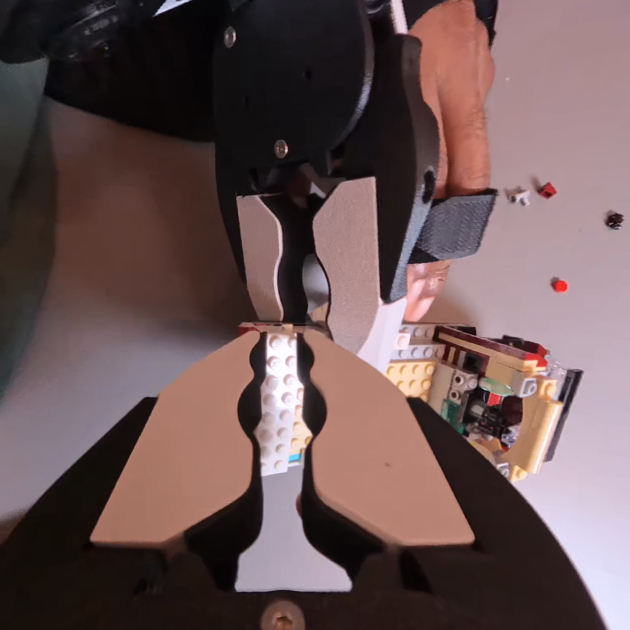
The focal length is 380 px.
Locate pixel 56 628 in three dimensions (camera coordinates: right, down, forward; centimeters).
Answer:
(-3.6, 4.3, 4.4)

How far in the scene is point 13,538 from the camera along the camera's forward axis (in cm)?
5.5

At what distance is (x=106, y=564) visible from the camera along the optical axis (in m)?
0.053

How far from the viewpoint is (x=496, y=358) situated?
166 millimetres

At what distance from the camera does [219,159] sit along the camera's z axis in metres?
0.170

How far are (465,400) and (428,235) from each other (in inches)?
3.06

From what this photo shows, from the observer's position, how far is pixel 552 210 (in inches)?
11.22

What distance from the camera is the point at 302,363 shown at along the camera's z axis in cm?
11.9

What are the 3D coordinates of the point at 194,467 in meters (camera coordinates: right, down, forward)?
(-0.025, 0.031, 0.071)

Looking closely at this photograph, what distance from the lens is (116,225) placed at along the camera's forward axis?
25.8cm

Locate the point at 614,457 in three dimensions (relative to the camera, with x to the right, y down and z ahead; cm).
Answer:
(19.5, 9.6, 25.6)

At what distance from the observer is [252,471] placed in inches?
2.81

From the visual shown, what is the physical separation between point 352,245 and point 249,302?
134 millimetres

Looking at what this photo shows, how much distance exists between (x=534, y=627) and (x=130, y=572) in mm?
59

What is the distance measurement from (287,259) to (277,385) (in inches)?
2.19

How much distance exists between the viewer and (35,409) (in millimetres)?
230
